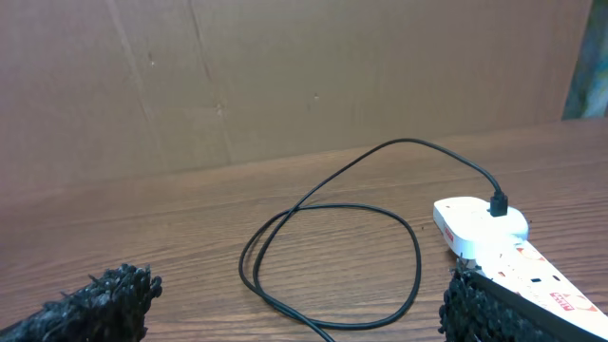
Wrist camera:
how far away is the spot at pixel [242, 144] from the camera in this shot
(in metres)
0.635 m
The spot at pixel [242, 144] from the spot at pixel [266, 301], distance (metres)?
0.379 m
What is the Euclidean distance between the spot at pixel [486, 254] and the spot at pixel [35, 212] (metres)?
0.751 m
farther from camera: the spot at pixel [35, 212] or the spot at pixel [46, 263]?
the spot at pixel [35, 212]
